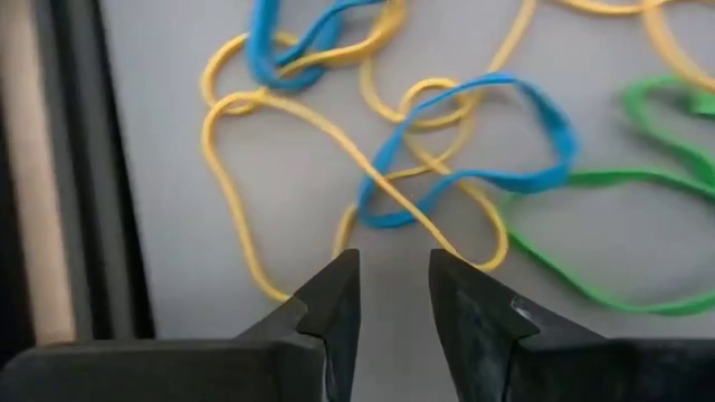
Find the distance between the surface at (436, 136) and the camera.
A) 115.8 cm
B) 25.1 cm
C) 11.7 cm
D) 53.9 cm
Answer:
C)
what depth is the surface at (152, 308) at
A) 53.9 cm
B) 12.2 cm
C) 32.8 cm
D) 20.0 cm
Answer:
B)
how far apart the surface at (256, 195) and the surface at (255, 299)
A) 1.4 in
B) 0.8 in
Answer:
A)
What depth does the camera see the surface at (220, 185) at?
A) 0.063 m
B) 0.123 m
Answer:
B)
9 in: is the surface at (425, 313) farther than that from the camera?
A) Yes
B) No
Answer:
B)
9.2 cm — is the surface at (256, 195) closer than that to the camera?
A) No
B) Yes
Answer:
A)
